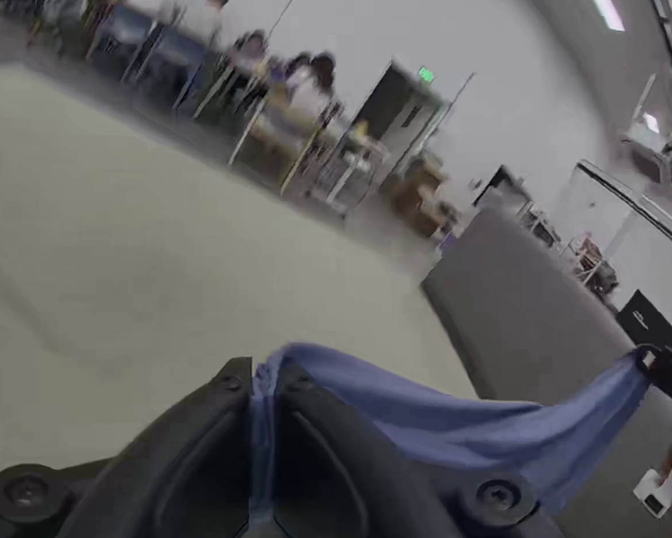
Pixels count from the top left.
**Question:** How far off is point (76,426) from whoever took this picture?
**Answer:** 0.298 m

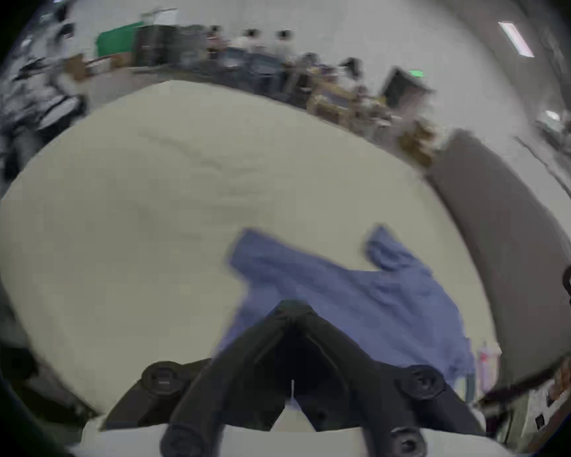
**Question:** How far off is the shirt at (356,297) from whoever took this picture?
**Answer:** 0.321 m

